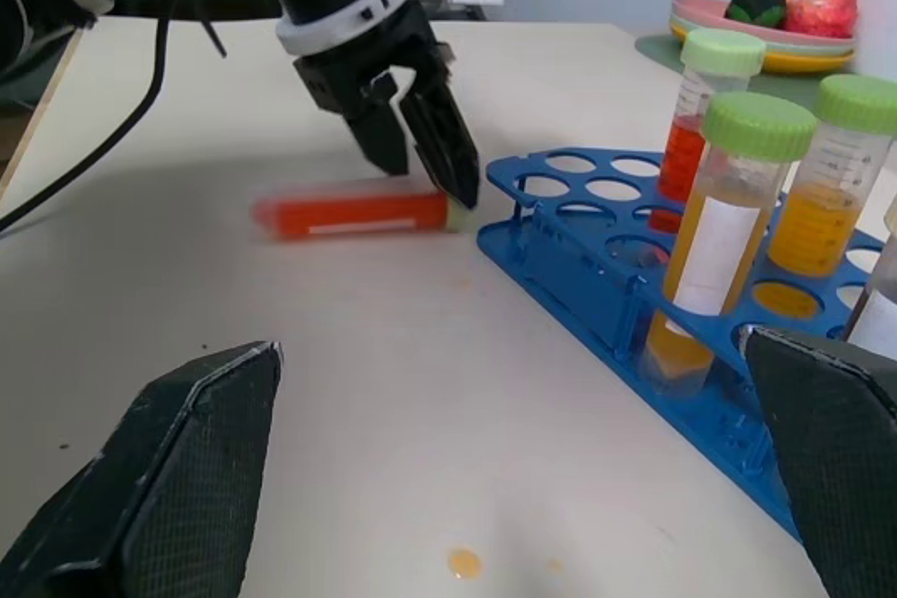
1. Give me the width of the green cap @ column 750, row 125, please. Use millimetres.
Roughly 32 mm.
